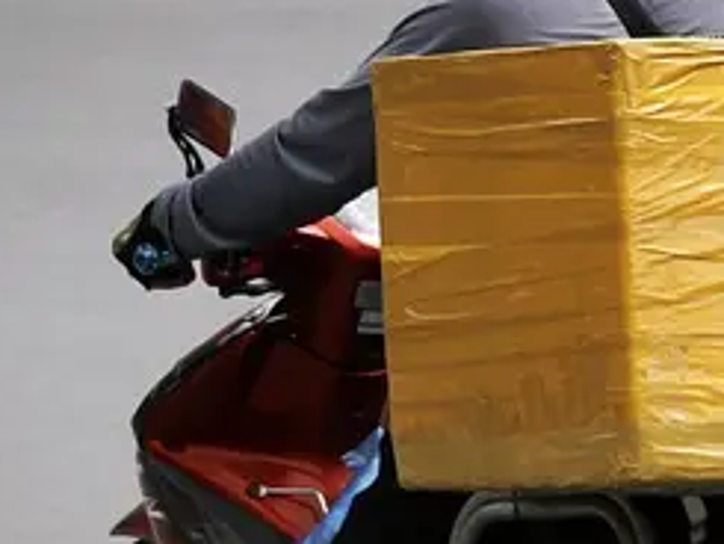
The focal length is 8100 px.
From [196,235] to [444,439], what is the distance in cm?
113

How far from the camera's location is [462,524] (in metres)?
9.11

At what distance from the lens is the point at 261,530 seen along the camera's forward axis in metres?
10.2

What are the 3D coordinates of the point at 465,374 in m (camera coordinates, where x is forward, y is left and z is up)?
(8.76, -0.11, -0.11)

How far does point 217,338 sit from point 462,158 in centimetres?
198

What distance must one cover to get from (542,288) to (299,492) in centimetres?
169

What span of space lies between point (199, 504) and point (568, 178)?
203cm

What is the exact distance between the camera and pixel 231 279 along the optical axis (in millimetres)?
10143

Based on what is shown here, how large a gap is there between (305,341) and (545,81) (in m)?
1.86

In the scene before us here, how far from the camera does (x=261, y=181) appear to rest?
380 inches

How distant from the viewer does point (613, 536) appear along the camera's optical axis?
9236 mm

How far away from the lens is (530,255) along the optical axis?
8.59 m

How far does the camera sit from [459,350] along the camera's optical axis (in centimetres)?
877

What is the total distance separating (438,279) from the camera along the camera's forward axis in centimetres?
877

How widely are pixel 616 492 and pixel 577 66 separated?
564 millimetres

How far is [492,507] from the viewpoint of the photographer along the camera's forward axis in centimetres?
903

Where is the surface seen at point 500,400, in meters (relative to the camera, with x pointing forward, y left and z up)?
(8.69, -0.15, -0.14)

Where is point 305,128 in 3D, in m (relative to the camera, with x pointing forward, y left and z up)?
(9.55, 0.07, 0.17)
